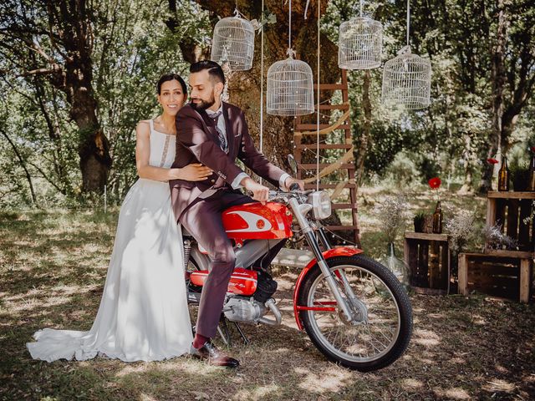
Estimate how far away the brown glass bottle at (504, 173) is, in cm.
493.8
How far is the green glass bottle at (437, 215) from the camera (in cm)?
506.6
